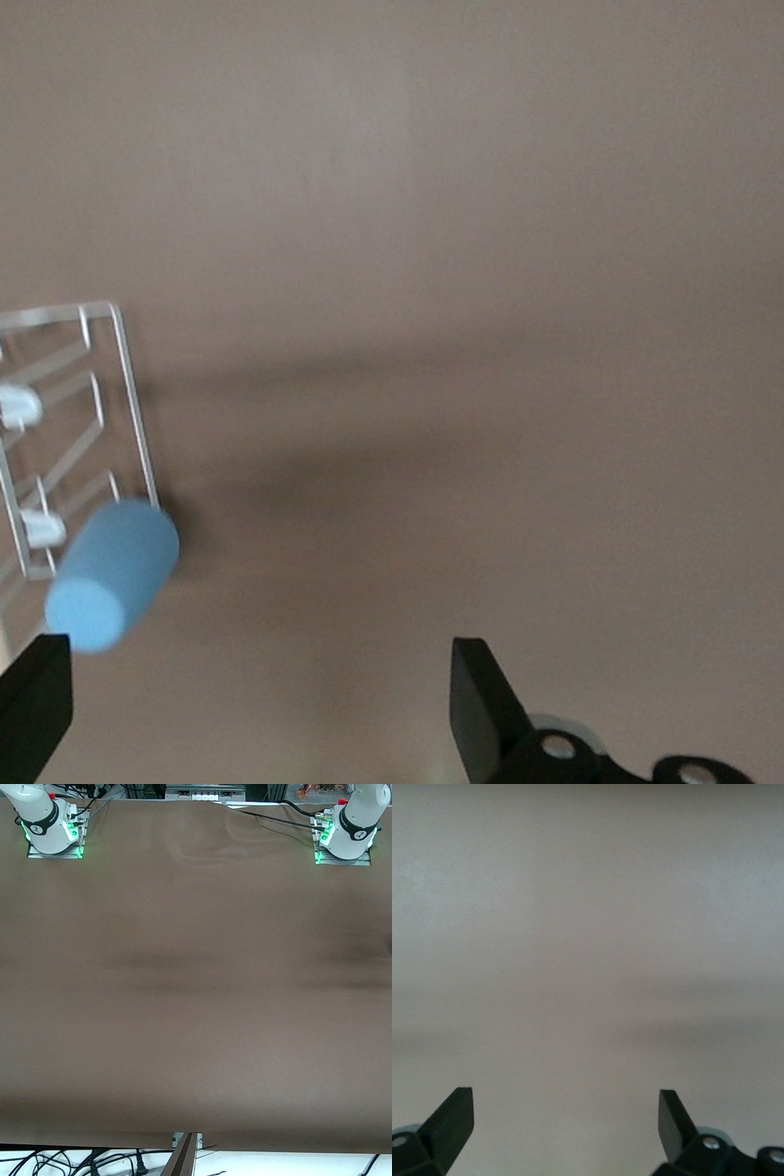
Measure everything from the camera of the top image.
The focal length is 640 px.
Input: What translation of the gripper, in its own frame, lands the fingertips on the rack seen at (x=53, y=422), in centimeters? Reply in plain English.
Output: Should be 20.2 cm left, 1.4 cm up and 37.9 cm forward.
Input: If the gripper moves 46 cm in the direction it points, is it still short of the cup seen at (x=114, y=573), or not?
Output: No
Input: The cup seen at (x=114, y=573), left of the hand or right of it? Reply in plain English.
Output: Left, that's it.
